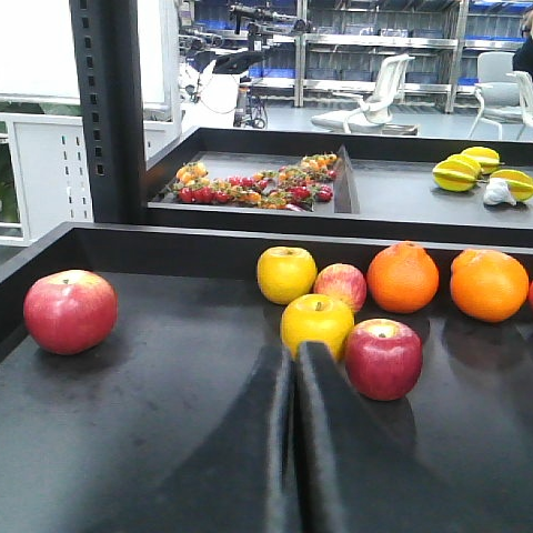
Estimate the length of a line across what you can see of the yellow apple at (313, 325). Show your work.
True size ≈ 8.0 cm
Endpoints: (280, 325), (353, 327)
Apparent size = √((353 − 280)² + (327 − 325)²) = 73 px
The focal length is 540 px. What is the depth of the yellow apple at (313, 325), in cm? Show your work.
Distance = focal length × true size ÷ apparent size = 540 × 8.0 ÷ 73 = 59.2 cm
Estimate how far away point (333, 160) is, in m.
1.424
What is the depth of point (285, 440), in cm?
8.0
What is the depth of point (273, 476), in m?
0.069
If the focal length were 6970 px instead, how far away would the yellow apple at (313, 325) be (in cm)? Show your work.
Distance = focal length × true size ÷ apparent size = 6970 × 8.0 ÷ 73 = 763.8 cm
